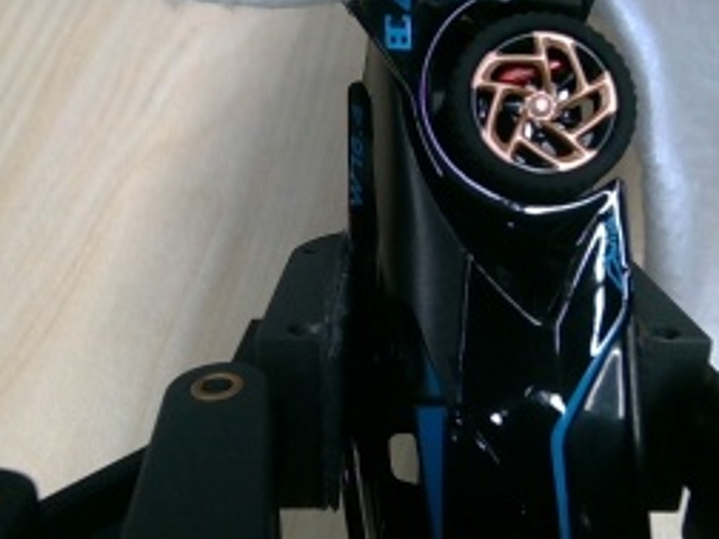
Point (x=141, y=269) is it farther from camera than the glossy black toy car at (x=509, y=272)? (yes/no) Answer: Yes.
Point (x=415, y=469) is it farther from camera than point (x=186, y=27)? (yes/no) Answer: No.
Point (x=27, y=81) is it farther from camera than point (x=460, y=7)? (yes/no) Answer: Yes.
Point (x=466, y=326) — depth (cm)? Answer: Roughly 7.5 cm.
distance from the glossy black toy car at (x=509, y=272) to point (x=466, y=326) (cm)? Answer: Roughly 0.8 cm.
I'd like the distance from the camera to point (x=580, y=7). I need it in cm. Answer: Roughly 8.3 cm.
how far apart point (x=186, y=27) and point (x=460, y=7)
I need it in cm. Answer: Roughly 11.4 cm.
